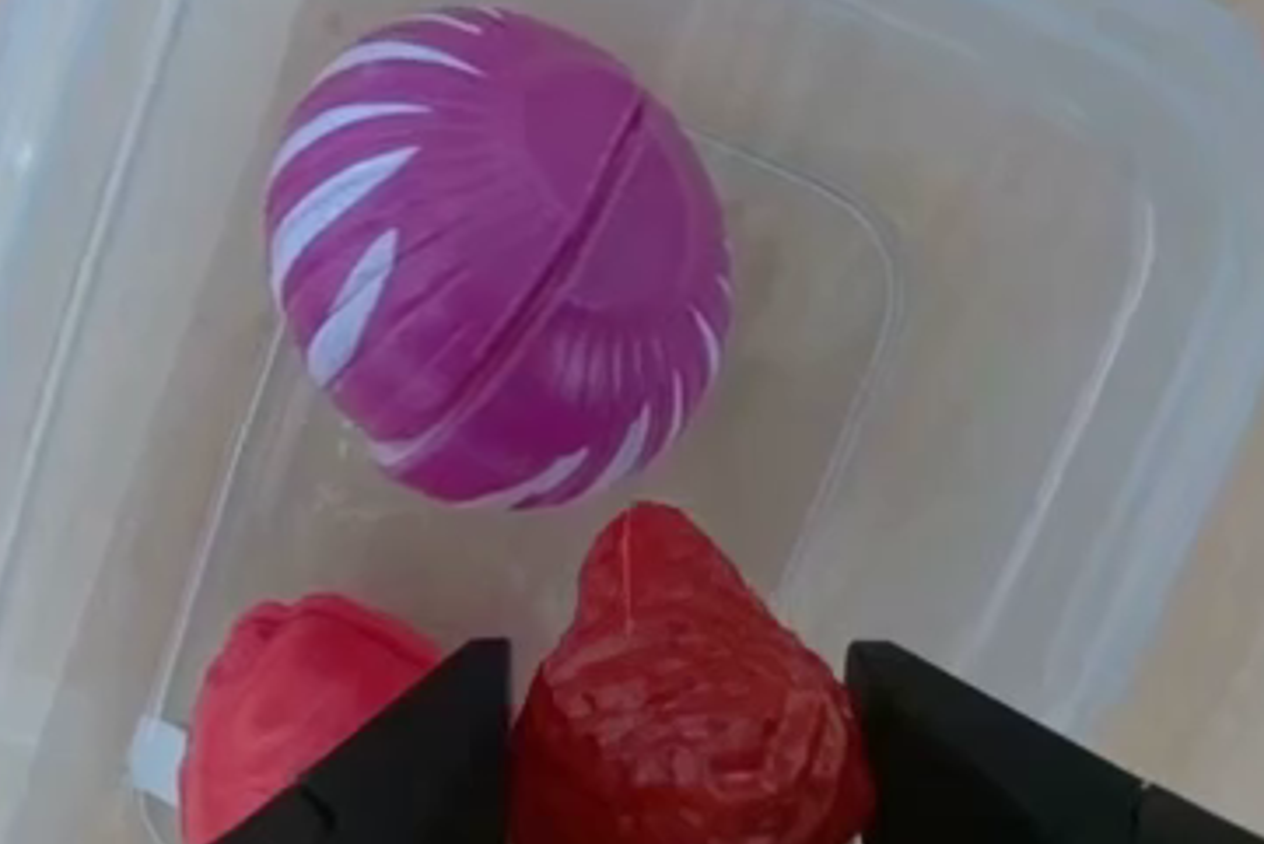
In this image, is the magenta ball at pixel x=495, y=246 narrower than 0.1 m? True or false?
True
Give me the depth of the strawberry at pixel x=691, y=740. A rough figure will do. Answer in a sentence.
The distance between the camera and the strawberry at pixel x=691, y=740 comes out to 0.09 m.
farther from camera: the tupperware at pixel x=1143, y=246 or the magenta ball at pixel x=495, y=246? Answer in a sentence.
Given the tupperware at pixel x=1143, y=246 and the magenta ball at pixel x=495, y=246, the farther one from the lens is the tupperware.
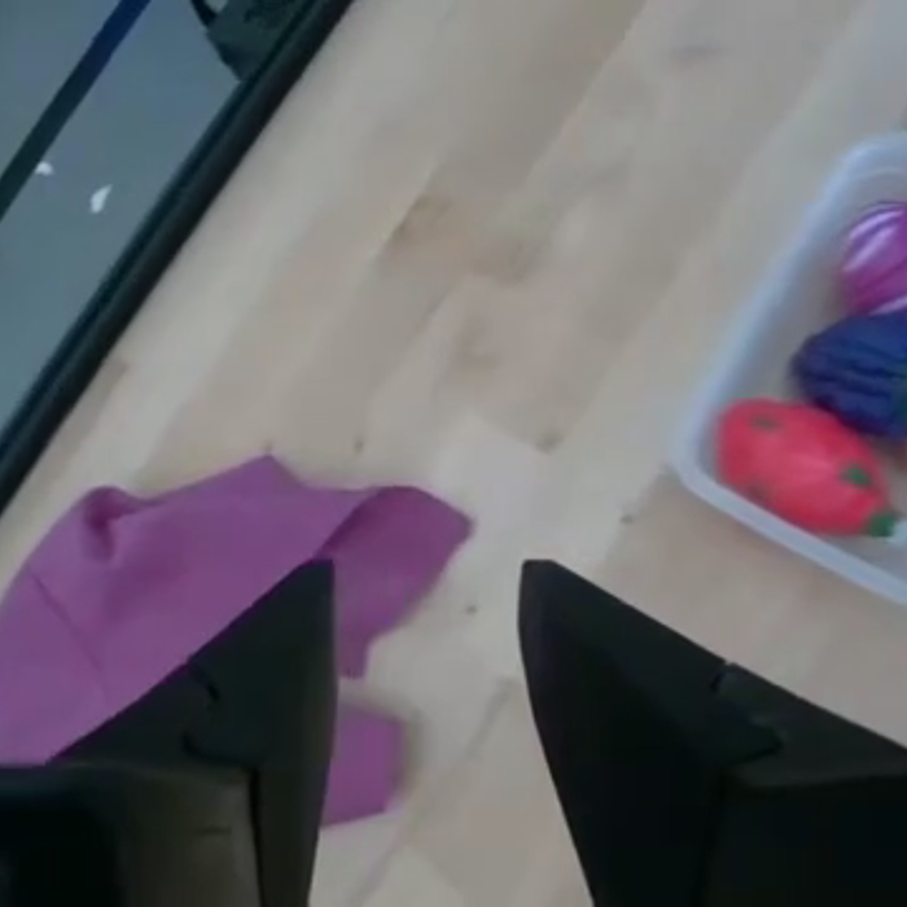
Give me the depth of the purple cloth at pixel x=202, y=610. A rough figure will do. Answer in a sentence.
The distance between the camera and the purple cloth at pixel x=202, y=610 comes out to 0.41 m.
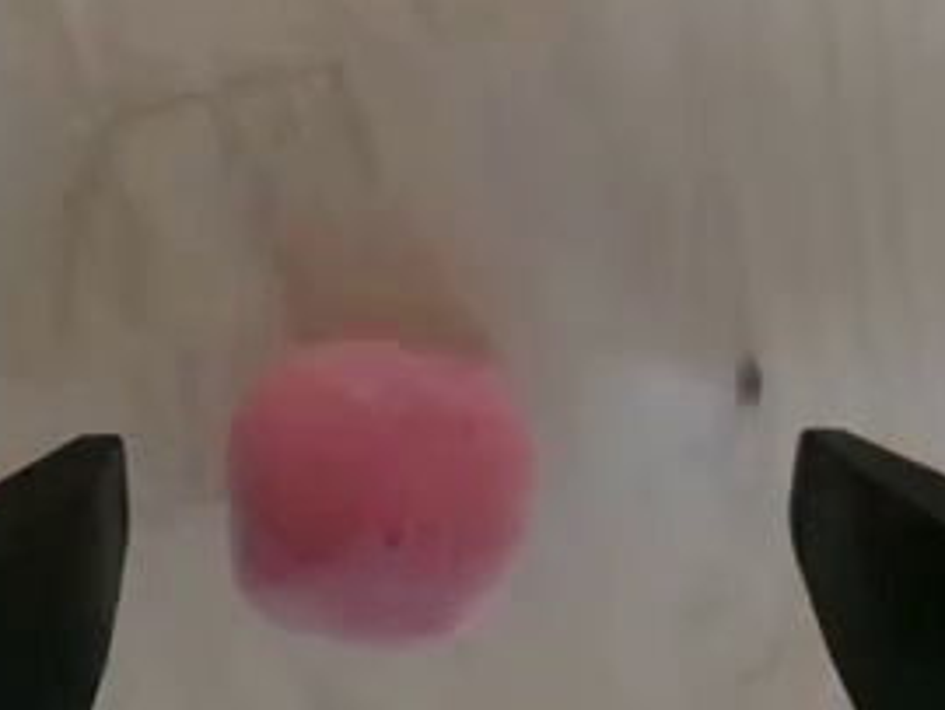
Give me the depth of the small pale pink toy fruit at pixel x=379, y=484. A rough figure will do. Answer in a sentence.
The distance between the camera and the small pale pink toy fruit at pixel x=379, y=484 comes out to 0.11 m.
